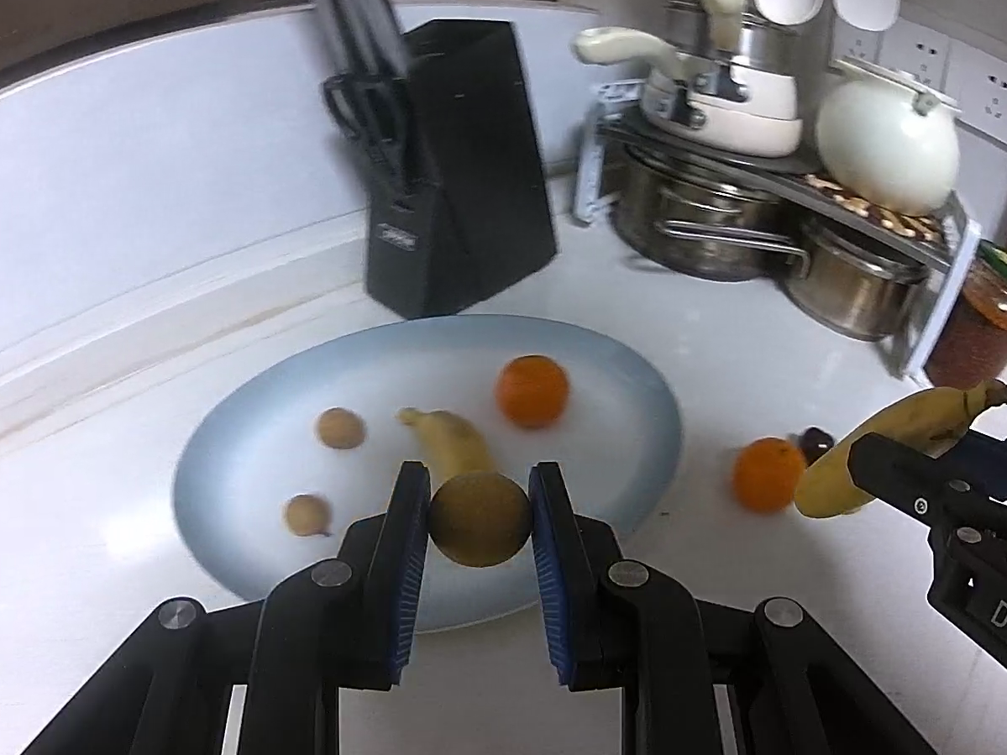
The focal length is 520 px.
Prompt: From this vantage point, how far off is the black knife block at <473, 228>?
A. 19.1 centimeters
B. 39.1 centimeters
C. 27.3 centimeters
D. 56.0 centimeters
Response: B. 39.1 centimeters

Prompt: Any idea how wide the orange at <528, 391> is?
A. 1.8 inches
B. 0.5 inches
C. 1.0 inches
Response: A. 1.8 inches

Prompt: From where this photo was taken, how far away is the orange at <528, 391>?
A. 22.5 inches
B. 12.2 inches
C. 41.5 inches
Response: B. 12.2 inches

